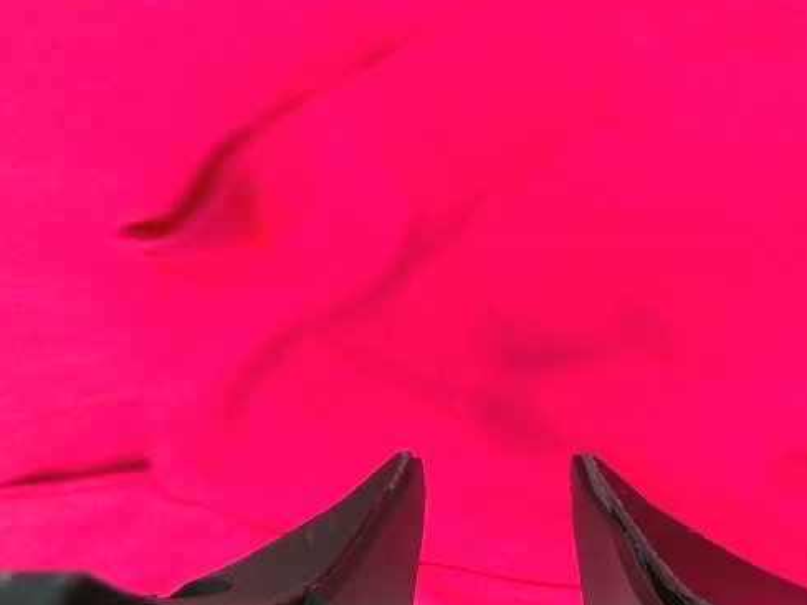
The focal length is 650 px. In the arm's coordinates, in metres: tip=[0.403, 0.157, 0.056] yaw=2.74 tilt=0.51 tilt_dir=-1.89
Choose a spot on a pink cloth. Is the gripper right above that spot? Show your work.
Pink cloth: at (496, 230)
Where the gripper would land: (502, 408)
Offset right in the picture ≈ -0.001 m
Offset up in the picture ≈ 0.049 m
Picture right, in the arm's axes = (cos(yaw), sin(yaw)) = (cos(2.74), sin(2.74)) = (-0.920, 0.391)
Picture up, in the arm's axes = (-sin(yaw), cos(yaw)) = (-0.391, -0.920)
Move = offset right * picture right + offset up * picture up = -0.001 * (-0.920, 0.391) + 0.049 * (-0.391, -0.920) = (-0.018, -0.045) m
Target = tip + move = (0.403, 0.157) + (-0.018, -0.045) = (0.385, 0.112) m
Length of the move = sqrt((-0.018)^2 + (-0.045)^2) = 0.048 m
Lined up (within 0.02 m)? 0.048 >= 0.02, so no
